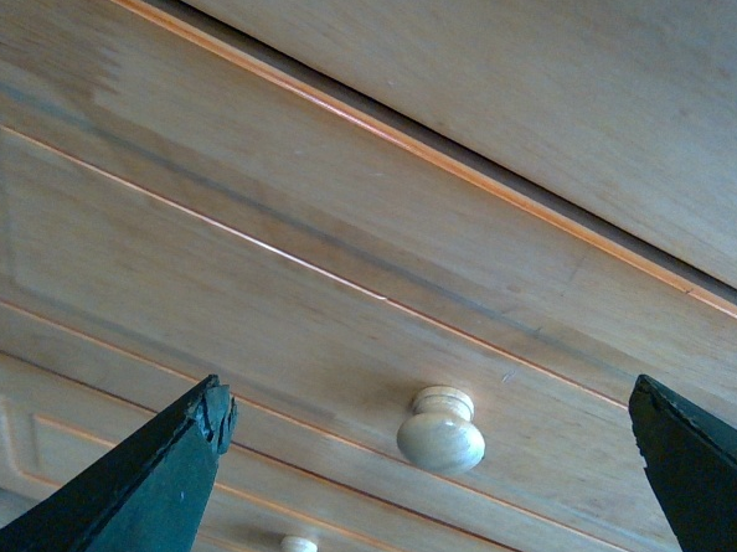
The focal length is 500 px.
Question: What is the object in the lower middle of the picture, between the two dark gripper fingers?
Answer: It is a knob on the front of a piece of furniture.

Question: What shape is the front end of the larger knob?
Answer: It is rounded, like a smooth dome.

Question: Length of the straight line joining the closed drawer at x=230, y=258 and the surface at x=356, y=367?
Answer: around 50 mm

Question: depth of the surface at x=13, y=454
Answer: around 244 mm

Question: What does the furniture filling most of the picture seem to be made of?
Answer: It seems to be made of wood.

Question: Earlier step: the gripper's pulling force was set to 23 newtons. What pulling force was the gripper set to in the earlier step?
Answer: The pulling force was set to 23 newtons.

